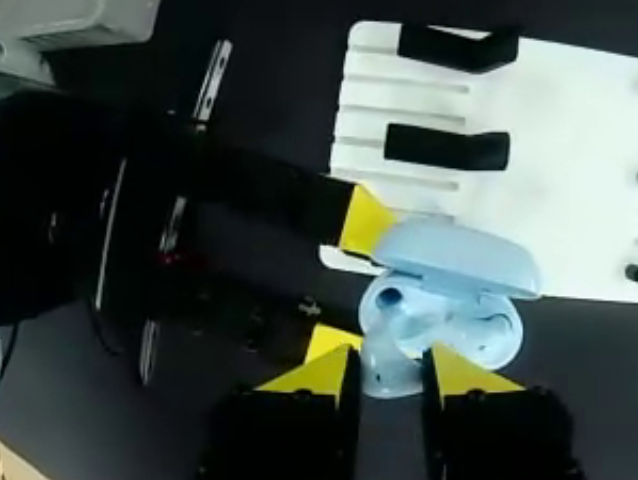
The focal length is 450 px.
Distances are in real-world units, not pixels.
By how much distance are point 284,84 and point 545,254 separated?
0.198 meters

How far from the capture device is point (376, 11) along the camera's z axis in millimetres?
266

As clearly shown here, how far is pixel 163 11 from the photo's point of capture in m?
0.309

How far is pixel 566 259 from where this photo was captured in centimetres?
24.3

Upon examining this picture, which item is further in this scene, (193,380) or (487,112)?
(193,380)

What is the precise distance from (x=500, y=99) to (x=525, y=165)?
0.043m

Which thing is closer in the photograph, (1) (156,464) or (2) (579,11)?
(2) (579,11)

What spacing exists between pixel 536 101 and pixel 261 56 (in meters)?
0.183

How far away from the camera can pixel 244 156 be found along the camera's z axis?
0.469 feet

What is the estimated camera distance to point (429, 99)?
0.842 feet

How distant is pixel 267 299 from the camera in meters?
0.147

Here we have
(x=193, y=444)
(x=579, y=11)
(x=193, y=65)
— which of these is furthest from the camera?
(x=193, y=444)

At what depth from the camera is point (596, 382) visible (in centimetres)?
24.8

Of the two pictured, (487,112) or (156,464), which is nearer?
(487,112)

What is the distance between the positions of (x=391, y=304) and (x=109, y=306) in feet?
0.329

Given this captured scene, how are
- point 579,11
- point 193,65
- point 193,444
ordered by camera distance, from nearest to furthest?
point 579,11, point 193,65, point 193,444

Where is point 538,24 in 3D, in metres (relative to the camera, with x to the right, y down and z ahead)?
(0.136, -0.137, 0.238)

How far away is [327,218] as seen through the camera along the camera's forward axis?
0.138 m

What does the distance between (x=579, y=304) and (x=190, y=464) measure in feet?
1.051

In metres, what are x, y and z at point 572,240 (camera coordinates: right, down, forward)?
(0.151, 0.003, 0.241)

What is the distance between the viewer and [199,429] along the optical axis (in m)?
0.328

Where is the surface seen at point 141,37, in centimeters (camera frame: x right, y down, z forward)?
(-14.3, -14.9, 30.5)

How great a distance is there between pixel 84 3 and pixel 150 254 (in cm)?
33.3
